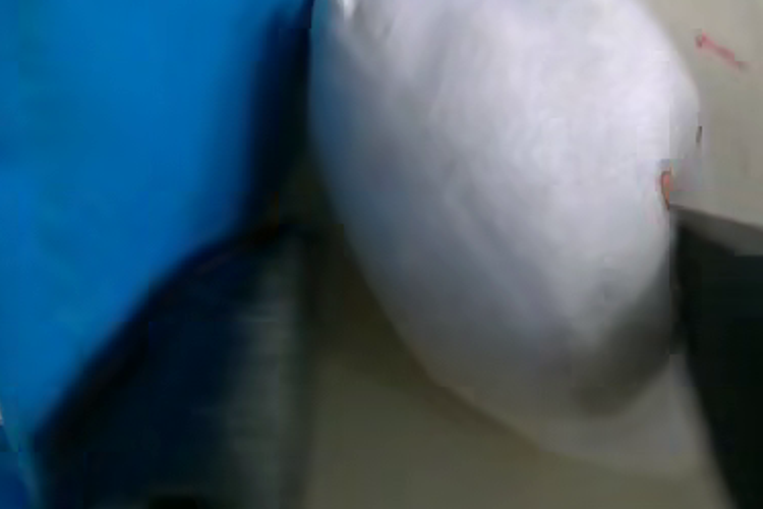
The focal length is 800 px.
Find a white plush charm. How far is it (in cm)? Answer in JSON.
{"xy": [505, 106], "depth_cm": 7.6}
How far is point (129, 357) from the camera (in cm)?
7.1
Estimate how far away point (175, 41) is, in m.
0.07
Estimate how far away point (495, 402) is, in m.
0.08
